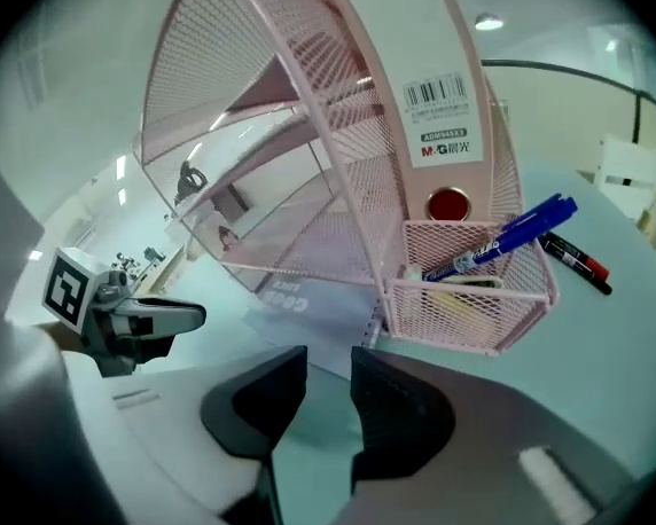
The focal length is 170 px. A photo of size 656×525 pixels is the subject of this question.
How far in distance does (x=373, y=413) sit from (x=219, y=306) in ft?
1.066

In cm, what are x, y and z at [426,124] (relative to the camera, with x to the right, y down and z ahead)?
(5.3, -7.6, 7.1)

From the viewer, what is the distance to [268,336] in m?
0.201

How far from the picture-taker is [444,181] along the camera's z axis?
8.8 centimetres

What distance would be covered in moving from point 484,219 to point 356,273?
9.3 cm

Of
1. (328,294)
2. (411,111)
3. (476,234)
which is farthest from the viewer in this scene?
(328,294)

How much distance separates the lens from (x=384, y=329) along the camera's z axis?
0.493 feet

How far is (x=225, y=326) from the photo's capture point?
250 millimetres

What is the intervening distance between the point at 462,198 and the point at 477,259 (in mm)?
40

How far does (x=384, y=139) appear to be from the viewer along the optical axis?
0.292ft

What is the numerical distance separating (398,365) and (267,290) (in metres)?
0.233

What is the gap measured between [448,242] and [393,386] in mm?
104

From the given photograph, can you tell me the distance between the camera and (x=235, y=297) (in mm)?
296

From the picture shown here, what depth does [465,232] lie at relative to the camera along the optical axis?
3.85 inches

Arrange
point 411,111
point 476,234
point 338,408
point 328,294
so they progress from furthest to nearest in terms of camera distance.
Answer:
point 328,294
point 338,408
point 476,234
point 411,111

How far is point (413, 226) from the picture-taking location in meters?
0.118

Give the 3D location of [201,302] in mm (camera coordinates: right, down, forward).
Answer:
(-296, 92, 345)

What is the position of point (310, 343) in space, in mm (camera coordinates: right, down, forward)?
(-19, 86, 172)

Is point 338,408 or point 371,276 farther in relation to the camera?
point 338,408

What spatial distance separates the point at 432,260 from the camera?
0.128m

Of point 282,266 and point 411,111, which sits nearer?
point 411,111

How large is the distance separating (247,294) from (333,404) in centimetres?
23.1
